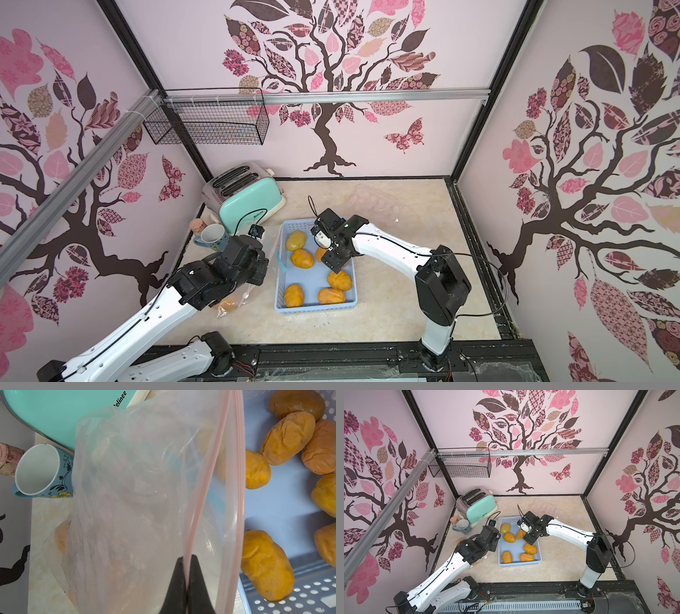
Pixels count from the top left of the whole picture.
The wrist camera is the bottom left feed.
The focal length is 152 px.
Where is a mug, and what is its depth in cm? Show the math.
Pixel: (37, 467)
Opposite edges: (16, 470), (71, 471)
Size in the image = sqrt((71 - 16)^2 + (471 - 470)^2) = 55 px
Actual size ≈ 8.5 cm
Depth = focal length * actual size / size in the image = 152 * 8.5 / 55 = 23.5 cm
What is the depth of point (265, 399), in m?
0.310
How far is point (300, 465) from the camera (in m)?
0.277
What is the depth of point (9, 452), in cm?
24.7
